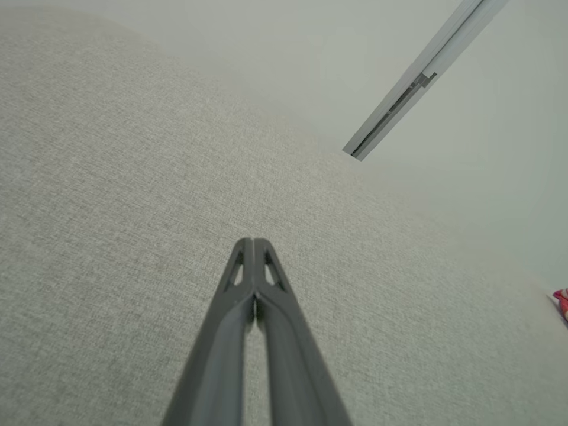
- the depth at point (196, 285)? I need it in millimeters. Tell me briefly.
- The camera is separated from point (196, 285) by 159 mm.
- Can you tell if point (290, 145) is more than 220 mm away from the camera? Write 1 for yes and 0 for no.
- 1
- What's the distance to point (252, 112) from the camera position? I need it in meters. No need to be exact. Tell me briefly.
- The distance between the lens and point (252, 112) is 0.36 m.
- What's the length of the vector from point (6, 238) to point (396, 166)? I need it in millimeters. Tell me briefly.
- A string stretched from point (6, 238) to point (396, 166) would measure 852 mm.
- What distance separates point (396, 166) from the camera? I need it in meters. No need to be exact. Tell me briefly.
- Measured from the camera, point (396, 166) is 0.84 m away.
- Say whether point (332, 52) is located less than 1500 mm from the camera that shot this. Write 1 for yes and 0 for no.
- 1
